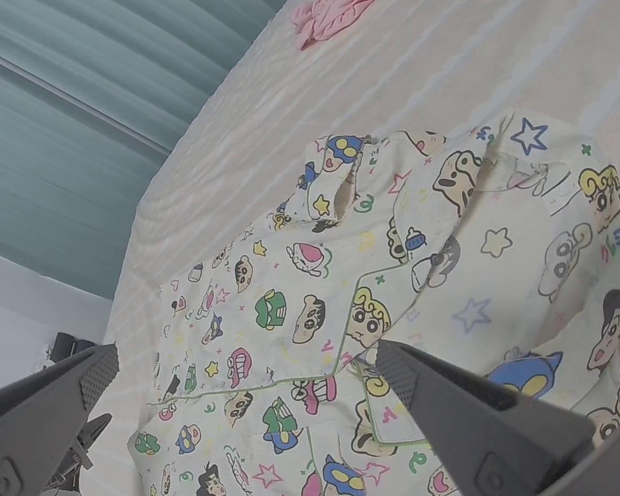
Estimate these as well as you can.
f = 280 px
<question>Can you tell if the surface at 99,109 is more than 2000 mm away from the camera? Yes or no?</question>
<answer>No.</answer>
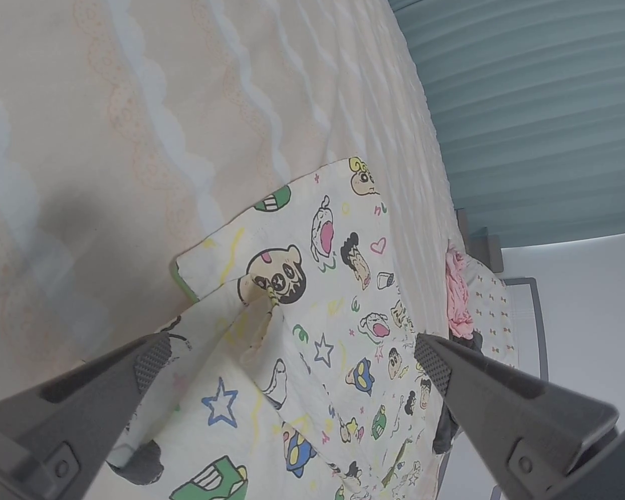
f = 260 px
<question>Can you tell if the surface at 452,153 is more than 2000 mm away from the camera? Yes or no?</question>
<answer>No.</answer>
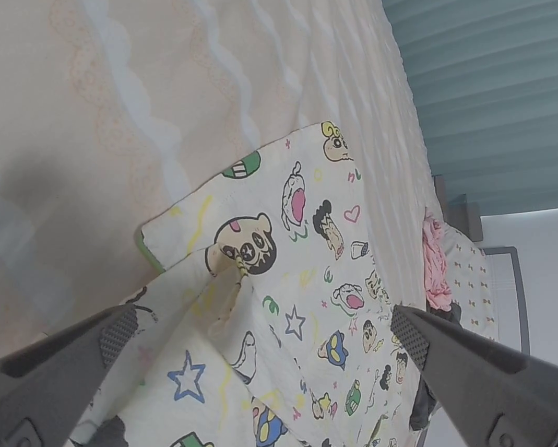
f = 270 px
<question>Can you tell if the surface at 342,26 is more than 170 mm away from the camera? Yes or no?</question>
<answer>Yes.</answer>
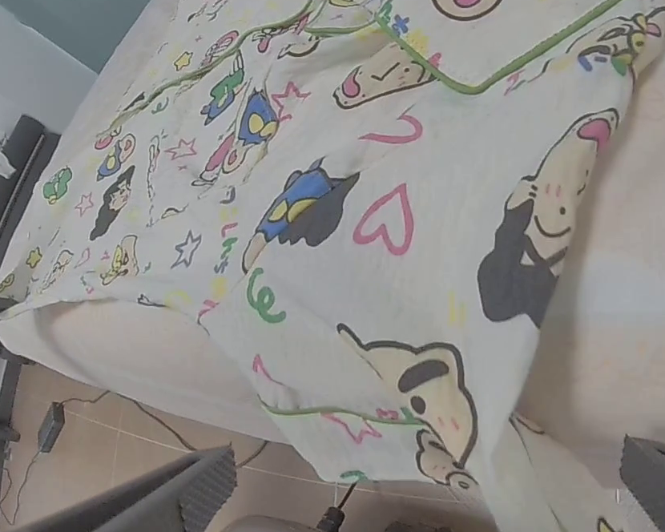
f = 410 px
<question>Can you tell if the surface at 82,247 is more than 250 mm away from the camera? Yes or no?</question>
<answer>Yes.</answer>
